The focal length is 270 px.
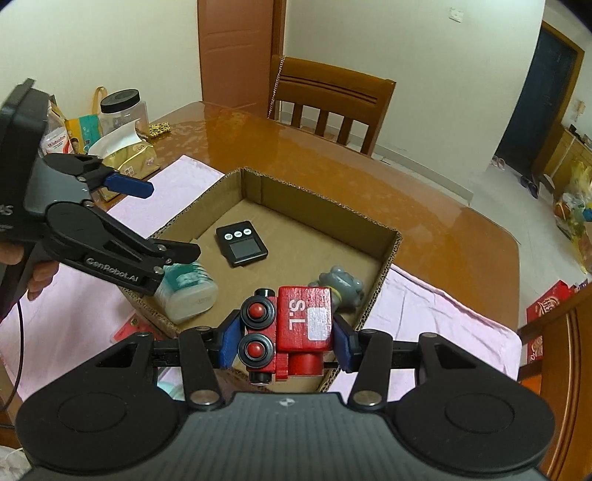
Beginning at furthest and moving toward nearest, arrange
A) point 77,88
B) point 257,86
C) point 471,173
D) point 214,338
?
point 257,86, point 471,173, point 77,88, point 214,338

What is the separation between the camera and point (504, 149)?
95.48 inches

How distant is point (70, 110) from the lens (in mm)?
778

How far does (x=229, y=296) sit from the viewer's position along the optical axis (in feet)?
1.056

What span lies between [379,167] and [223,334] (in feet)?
1.761

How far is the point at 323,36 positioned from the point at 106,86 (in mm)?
1519

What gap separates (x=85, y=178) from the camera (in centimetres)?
17.2

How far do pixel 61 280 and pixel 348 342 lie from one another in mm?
438

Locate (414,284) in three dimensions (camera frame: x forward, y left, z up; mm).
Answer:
(363, -183, -43)

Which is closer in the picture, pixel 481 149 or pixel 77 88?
pixel 77 88

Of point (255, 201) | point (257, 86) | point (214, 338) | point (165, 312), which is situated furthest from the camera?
point (257, 86)

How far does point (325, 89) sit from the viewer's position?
28.12 inches

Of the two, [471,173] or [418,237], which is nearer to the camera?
[418,237]

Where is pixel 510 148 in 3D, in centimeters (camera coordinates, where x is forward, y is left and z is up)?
(237.7, -279.2, 131.8)

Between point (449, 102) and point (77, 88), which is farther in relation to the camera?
point (449, 102)

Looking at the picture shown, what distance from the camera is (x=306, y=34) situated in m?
1.583

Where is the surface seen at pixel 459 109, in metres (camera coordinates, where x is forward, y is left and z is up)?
(1.389, -1.160, 0.969)

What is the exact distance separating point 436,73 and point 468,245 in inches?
63.01

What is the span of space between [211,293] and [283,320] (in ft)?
0.576

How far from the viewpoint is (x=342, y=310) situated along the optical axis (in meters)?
0.313

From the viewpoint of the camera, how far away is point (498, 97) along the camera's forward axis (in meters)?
1.142

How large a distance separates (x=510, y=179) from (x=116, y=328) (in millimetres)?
3333

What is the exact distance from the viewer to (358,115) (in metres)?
0.718
